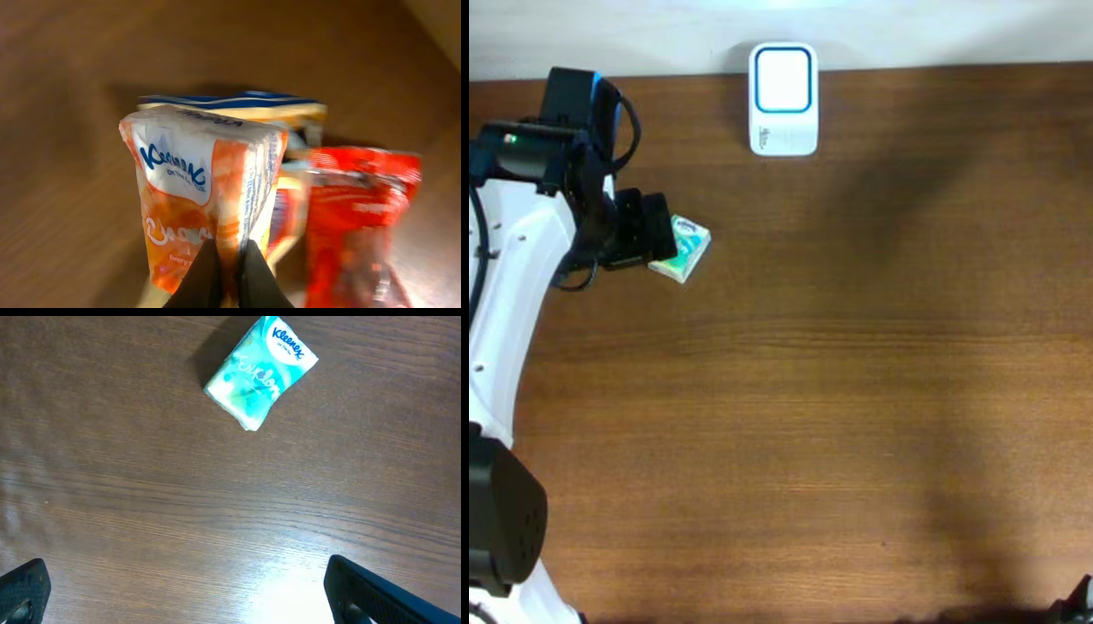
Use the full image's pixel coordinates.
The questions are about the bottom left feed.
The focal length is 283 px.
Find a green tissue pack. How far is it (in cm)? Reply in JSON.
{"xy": [259, 369], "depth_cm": 21.1}
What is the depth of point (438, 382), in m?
0.245
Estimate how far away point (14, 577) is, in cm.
7.8
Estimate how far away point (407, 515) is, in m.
0.274
